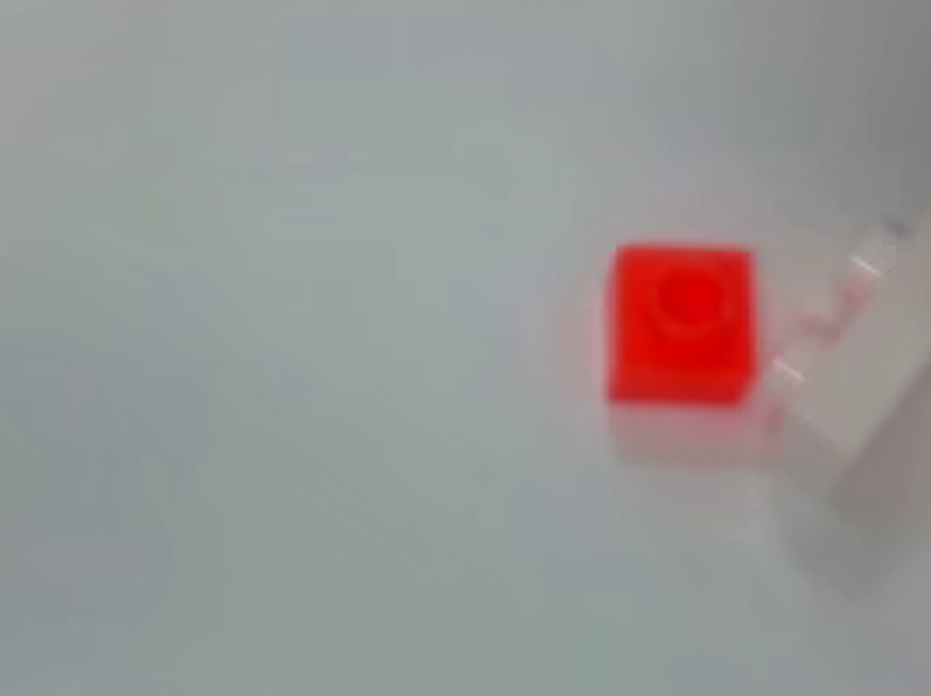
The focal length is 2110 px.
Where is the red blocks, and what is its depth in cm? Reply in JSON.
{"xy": [684, 323], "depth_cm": 23.4}
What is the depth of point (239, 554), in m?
0.238
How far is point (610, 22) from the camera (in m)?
0.260
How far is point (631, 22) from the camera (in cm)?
26.0
